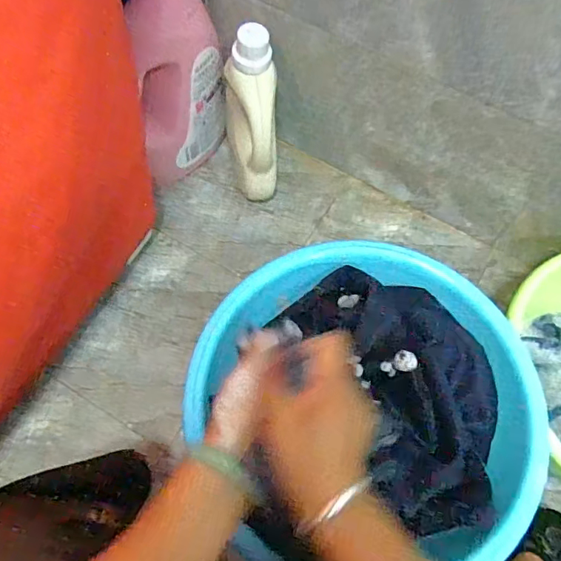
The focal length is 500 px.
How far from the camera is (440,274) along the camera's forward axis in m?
0.572

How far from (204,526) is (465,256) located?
2.405 feet

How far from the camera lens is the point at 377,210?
94.1 cm

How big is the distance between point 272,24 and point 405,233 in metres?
0.425

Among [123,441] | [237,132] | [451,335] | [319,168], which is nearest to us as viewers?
[451,335]

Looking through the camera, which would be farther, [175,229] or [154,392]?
[175,229]

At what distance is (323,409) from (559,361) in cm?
63.3

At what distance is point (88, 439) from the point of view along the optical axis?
73.9cm

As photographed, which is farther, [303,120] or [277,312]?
[303,120]

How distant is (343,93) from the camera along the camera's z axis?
81.0cm

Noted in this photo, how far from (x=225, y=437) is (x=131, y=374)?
18.99 inches

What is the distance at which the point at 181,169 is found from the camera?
2.991ft

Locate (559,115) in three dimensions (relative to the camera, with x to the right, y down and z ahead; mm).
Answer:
(359, -213, 640)

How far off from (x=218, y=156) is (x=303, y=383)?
0.717 meters

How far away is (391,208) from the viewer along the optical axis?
949mm

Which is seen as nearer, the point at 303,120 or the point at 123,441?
the point at 123,441

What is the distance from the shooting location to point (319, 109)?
86.6 cm

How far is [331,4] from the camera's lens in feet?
2.270

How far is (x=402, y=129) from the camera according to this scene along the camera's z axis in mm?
797

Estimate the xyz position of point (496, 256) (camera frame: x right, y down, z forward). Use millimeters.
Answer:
(389, -43, 893)

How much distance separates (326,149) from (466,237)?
307 millimetres

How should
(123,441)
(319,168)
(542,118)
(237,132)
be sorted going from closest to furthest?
(542,118), (123,441), (237,132), (319,168)

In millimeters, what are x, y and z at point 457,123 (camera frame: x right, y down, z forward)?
(264, -234, 741)
